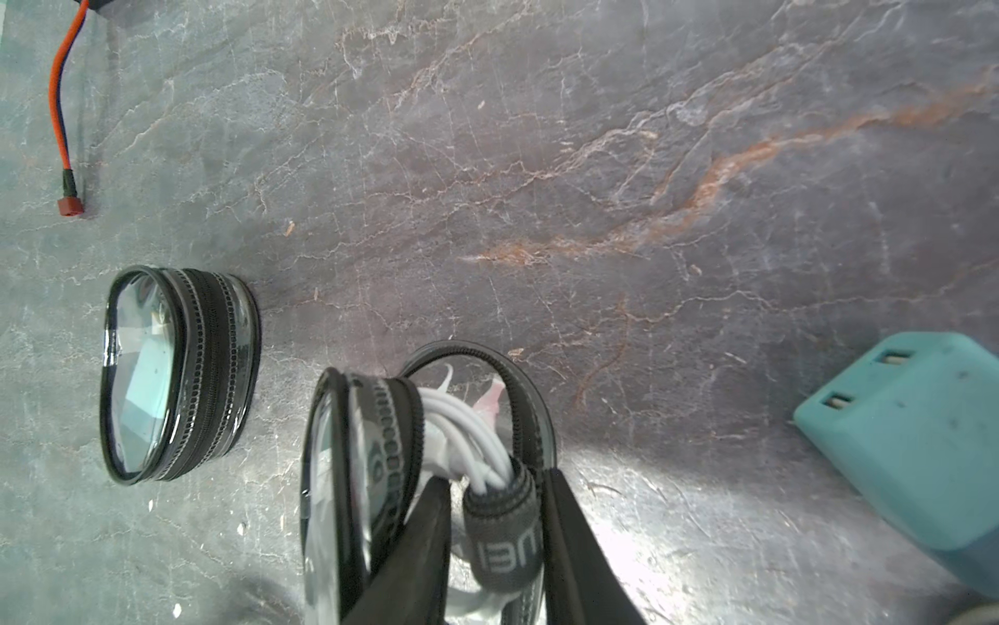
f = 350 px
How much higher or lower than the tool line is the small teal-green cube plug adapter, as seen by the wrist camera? 0.9 inches up
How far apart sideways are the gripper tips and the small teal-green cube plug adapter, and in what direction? 4.1 inches to the right
